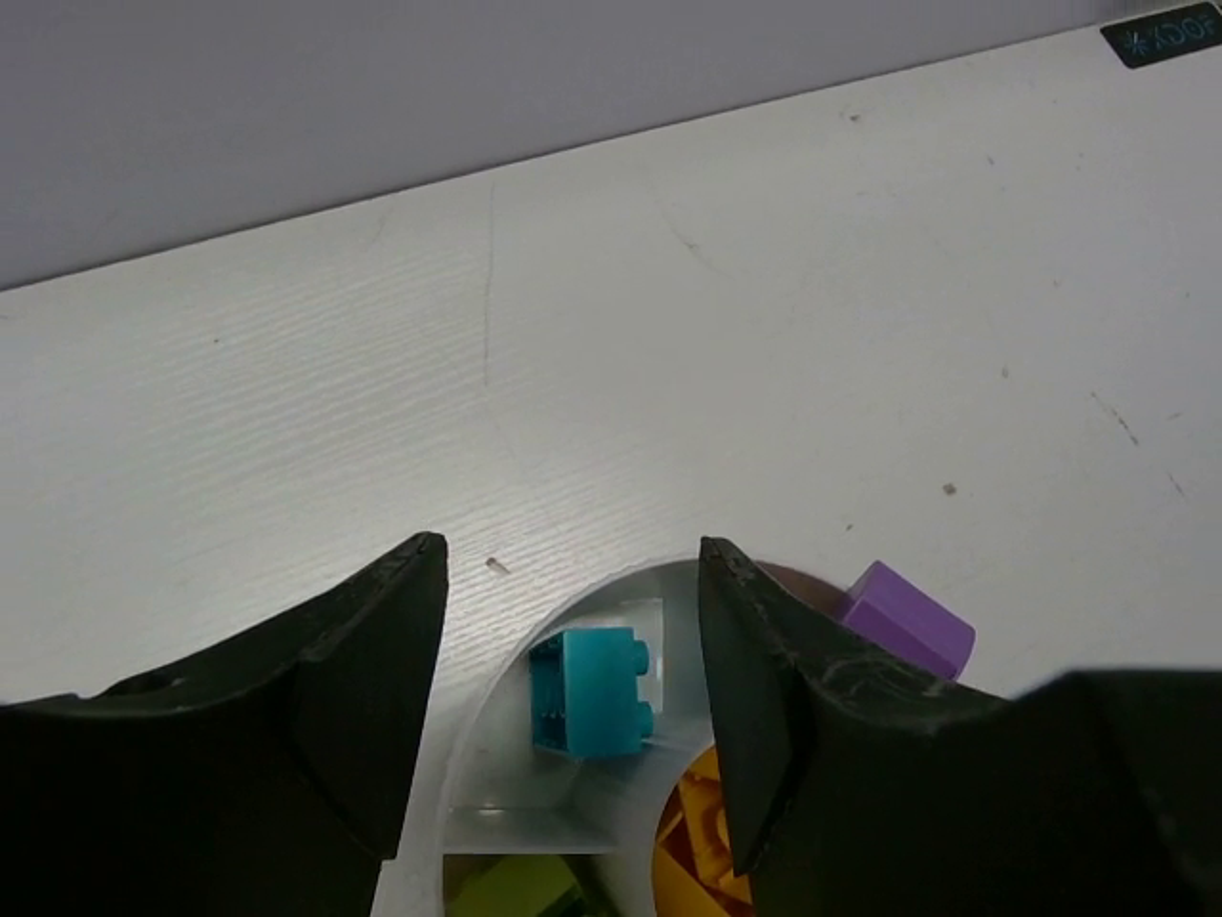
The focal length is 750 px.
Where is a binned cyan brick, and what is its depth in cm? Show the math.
Position in the image: (594, 694)
Edges: (587, 626), (594, 758)
Apparent size = √((594 - 587)² + (758 - 626)²) = 132 px
Actual size ≈ 3.2 cm
Distance from the camera = focal length · actual size / apparent size = 750 · 3.2 / 132 = 18.2 cm
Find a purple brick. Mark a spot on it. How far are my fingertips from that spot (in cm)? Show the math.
Where the fingertips would meet: pixel (569, 550), depth ≈ 14.9 cm
Purple brick: pixel (904, 616), depth ≈ 19.4 cm
Forward = object depth - fingertip depth = 19.4 - 14.9 = 4.5 cm
Right of the fingertips ≈ 8.5 cm
Down from the fingertips ≈ 2.2 cm
Straight-line distance = √(forward² + right² + down²) = √(4.5² + 8.5² + 2.2²) = 9.9 cm
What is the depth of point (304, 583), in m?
0.272
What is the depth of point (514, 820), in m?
0.184
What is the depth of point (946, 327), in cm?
36.5
